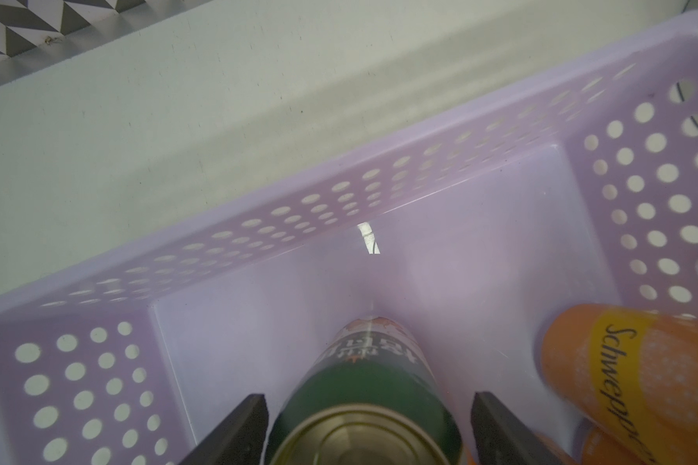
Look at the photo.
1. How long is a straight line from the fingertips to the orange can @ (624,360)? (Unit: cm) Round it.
13
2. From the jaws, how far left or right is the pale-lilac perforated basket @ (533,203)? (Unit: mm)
right 121
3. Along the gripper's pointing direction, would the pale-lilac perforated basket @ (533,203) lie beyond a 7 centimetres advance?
yes
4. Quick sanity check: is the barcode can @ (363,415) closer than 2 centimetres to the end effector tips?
no
